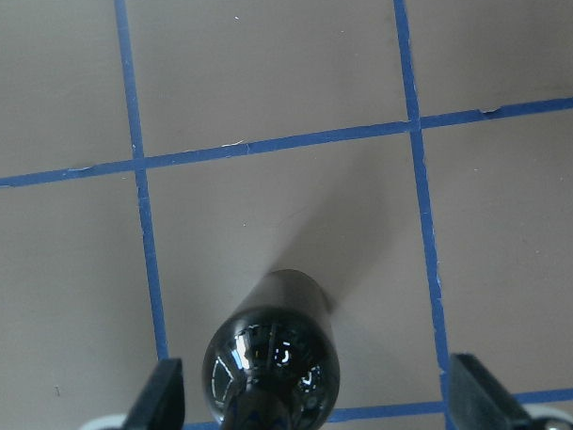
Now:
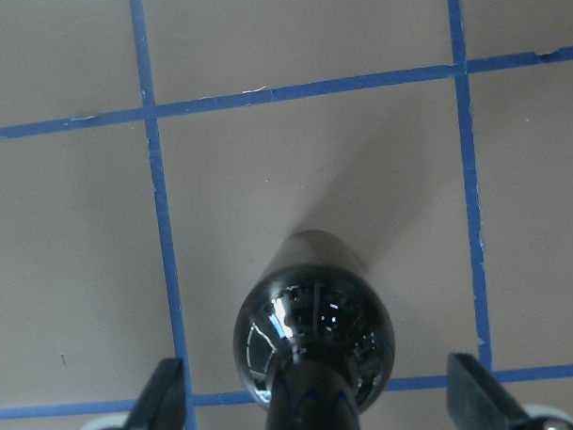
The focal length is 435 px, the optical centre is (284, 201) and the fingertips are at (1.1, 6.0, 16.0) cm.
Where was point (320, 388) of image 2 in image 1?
[262, 412]
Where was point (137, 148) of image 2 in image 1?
[128, 195]
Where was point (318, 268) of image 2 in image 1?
[275, 310]
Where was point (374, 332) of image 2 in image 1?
[320, 366]
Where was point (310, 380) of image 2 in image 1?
[256, 405]
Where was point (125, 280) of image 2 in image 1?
[115, 317]
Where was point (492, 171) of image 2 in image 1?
[446, 215]
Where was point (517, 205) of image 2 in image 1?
[469, 246]
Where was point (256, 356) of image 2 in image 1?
[219, 387]
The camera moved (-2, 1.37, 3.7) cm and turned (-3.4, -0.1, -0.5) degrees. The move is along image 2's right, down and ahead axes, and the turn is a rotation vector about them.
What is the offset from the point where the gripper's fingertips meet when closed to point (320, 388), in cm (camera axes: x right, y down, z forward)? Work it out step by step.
Same point in image 1: (262, 412)
Lens distortion: small
Corrected for the turn = (262, 412) rotated by (3.4, 0.1, 0.5) degrees = (262, 381)
Parallax in x = 262 − 320 = -58 px
Pixels from centre = 262 − 284 = -22 px
Depth = (focal length × move right − pixels from centre × move ahead) / parallax = (435 × (-2) − (-22) × 3.7) / (-58) = (-870 − (-81.4)) / (-58) = -788.6 / (-58) = 13.6 cm
Right of the camera = (x − centre x) × depth / focal length = (320 − 284) × 13.6 / 435 = 1.1 cm
Down from the camera = (y − centre y) × depth / focal length = (388 − 201) × 13.6 / 435 = 5.8 cm
From the fingertips = (right, down, depth) − fingertips = (1.1, 5.8, 13.6) − (1.1, 6.0, 16.0) = (0.0, -0.2, -2.4) cm
Between the fingers? yes
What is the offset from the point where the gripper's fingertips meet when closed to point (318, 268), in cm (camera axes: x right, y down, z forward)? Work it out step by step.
Same point in image 1: (275, 310)
Lens distortion: small
Corrected for the turn = (275, 310) rotated by (3.4, 0.1, 0.5) degrees = (275, 283)
Parallax in x = 275 − 318 = -43 px
Pixels from centre = 275 − 284 = -9 px
Depth = (focal length × move right − pixels from centre × move ahead) / parallax = (435 × (-2) − (-9) × 3.7) / (-43) = (-870 − (-33.3)) / (-43) = -836.7 / (-43) = 19.5 cm
Right of the camera = (x − centre x) × depth / focal length = (318 − 284) × 19.5 / 435 = 1.5 cm
Down from the camera = (y − centre y) × depth / focal length = (268 − 201) × 19.5 / 435 = 3.0 cm
From the fingertips = (right, down, depth) − fingertips = (1.5, 3.0, 19.5) − (1.1, 6.0, 16.0) = (0.4, -3.0, 3.5) cm
Between the fingers? no
